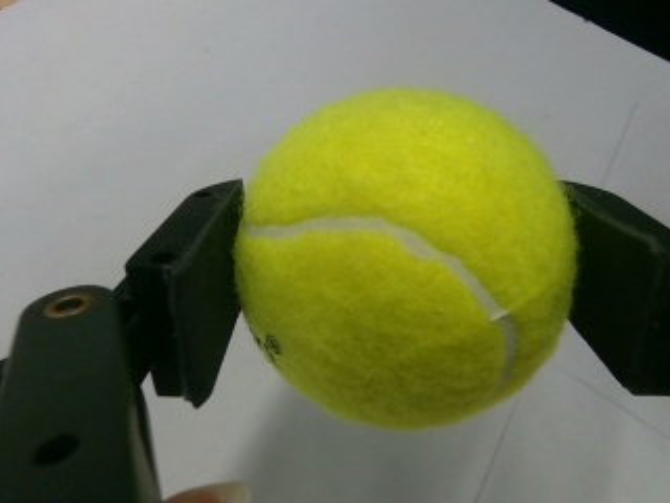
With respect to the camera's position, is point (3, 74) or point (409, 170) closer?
point (409, 170)

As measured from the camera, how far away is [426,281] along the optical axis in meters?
0.074

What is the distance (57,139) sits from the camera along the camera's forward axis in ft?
0.676

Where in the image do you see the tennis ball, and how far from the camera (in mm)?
(405, 256), 74 mm

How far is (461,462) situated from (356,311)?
11.1cm

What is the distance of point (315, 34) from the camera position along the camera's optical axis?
0.261 meters

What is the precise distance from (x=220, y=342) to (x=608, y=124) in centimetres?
26.1

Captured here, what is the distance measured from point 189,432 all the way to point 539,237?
0.129 meters

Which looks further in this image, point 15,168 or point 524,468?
point 15,168

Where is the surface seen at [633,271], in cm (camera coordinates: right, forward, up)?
(5.6, 8.1, -0.4)

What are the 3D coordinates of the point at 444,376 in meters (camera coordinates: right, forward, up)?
(0.019, 0.079, -0.022)

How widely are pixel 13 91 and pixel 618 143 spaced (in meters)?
0.310

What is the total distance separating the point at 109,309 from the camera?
0.075 meters

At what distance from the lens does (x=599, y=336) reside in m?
0.091

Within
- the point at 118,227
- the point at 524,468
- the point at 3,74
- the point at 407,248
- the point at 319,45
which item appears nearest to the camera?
the point at 407,248

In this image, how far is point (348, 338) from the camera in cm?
8.0

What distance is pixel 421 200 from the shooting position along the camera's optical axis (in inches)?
2.92

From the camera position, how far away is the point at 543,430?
0.545 feet
